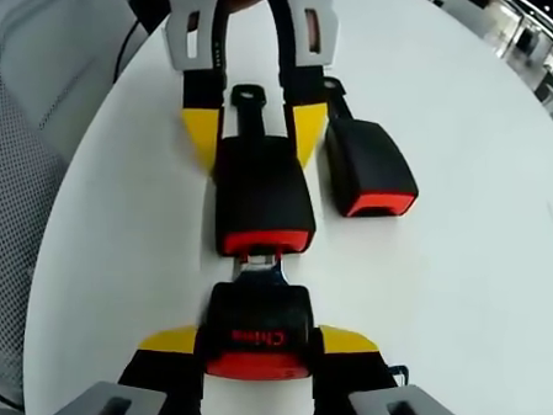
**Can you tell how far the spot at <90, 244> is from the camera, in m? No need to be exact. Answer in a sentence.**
In this image, the depth of the spot at <90, 244> is roughly 0.14 meters.

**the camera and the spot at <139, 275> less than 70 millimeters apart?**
No.

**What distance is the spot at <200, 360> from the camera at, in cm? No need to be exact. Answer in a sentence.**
From where the picture was taken, the spot at <200, 360> is about 8 centimeters away.

